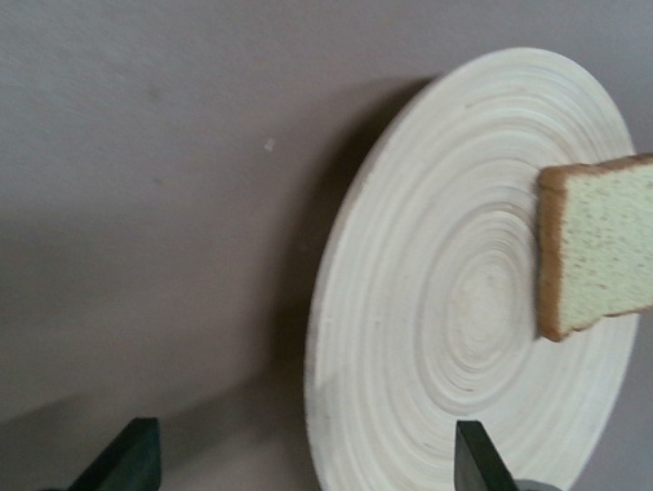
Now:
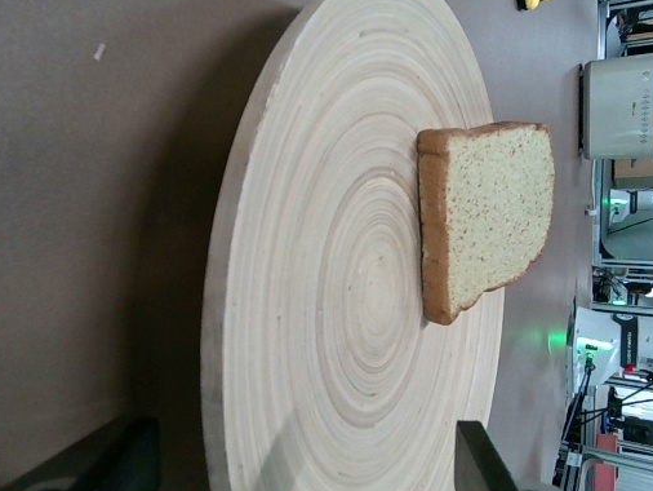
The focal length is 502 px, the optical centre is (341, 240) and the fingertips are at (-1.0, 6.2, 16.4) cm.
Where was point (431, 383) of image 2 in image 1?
[538, 390]
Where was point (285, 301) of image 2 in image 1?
[385, 311]
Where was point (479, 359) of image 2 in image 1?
[598, 378]
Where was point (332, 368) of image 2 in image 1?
[428, 364]
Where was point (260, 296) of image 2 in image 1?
[359, 307]
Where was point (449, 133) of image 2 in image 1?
[568, 172]
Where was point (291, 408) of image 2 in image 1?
[384, 388]
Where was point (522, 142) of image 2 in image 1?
out of view
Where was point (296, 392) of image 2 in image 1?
[390, 377]
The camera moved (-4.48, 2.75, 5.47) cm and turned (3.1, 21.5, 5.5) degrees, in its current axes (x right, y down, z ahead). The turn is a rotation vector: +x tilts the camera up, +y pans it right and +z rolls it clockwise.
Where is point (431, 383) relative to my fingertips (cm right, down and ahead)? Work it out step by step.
In image 1: (538, 390)
Lens distortion: small
Corrected for the turn = (538, 390) rotated by (-3.1, -21.5, -5.5) degrees = (356, 398)
Shift in x = 356 - 431 = -75 px
Pixels from centre = 356 - 341 = 15 px
Depth = (focal length * move right - pixels from centre * move ahead) / shift = (502 * (-4.48) - 15 * 5.47) / (-75) = (-2248.96 - 82.05) / (-75) = -2331.01 / (-75) = 31.1 cm
Right of the camera = (x - centre x) * depth / focal length = (431 - 341) * 31.1 / 502 = 5.6 cm
Down from the camera = (y - centre y) * depth / focal length = (383 - 240) * 31.1 / 502 = 8.9 cm
From the fingertips = (right, down, depth) - fingertips = (5.6, 8.9, 31.1) - (-1.0, 6.2, 16.4) = (6.6, 2.7, 14.7) cm
Between the fingers? no
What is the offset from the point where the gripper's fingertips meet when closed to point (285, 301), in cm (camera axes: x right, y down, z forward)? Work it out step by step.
In image 1: (385, 311)
Lens distortion: small
Corrected for the turn = (385, 311) rotated by (-3.1, -21.5, -5.5) degrees = (201, 347)
Shift in x = 201 - 285 = -84 px
Pixels from centre = 201 - 341 = -140 px
Depth = (focal length * move right - pixels from centre * move ahead) / shift = (502 * (-4.48) - (-140) * 5.47) / (-84) = (-2248.96 - (-765.8)) / (-84) = -1483.16 / (-84) = 17.7 cm
Right of the camera = (x - centre x) * depth / focal length = (285 - 341) * 17.7 / 502 = -2.0 cm
Down from the camera = (y - centre y) * depth / focal length = (301 - 240) * 17.7 / 502 = 2.2 cm
From the fingertips = (right, down, depth) - fingertips = (-2.0, 2.2, 17.7) - (-1.0, 6.2, 16.4) = (-1.0, -4.0, 1.3) cm
Between the fingers? no
